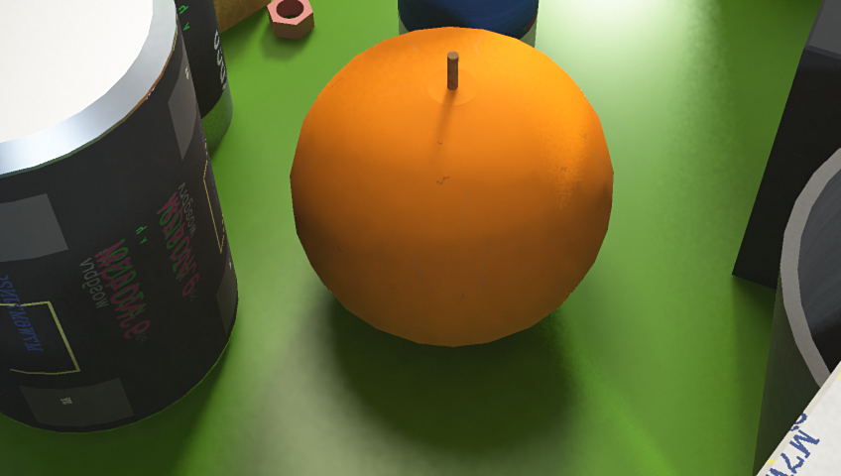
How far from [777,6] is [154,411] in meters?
0.23

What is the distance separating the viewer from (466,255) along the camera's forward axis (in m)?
0.29

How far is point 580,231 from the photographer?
30.5cm

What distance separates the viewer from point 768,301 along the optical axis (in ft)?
1.15

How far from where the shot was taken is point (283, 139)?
1.270 ft

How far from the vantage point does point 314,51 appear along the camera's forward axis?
1.338ft

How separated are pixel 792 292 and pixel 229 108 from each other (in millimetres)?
205

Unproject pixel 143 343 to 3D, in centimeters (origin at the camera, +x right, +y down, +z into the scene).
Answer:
(-6.4, 2.4, 30.5)

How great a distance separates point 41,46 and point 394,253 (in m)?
0.09

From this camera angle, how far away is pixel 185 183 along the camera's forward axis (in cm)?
28.6

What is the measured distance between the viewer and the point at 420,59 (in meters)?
0.31

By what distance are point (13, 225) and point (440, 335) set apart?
0.342 ft

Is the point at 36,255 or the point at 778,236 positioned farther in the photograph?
the point at 778,236

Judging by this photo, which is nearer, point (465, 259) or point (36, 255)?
point (36, 255)

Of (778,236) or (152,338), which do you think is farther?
(778,236)

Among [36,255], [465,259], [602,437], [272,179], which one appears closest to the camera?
[36,255]

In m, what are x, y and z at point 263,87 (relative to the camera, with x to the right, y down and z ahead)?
(-0.048, -0.046, 0.399)

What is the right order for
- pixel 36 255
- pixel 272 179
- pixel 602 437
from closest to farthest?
pixel 36 255, pixel 602 437, pixel 272 179

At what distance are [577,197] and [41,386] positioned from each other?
132 mm

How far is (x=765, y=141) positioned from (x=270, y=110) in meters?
0.15

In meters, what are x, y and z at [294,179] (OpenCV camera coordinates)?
(-0.031, -0.014, 0.319)

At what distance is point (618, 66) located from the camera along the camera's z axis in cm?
40.2

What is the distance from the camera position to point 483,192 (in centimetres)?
29.0
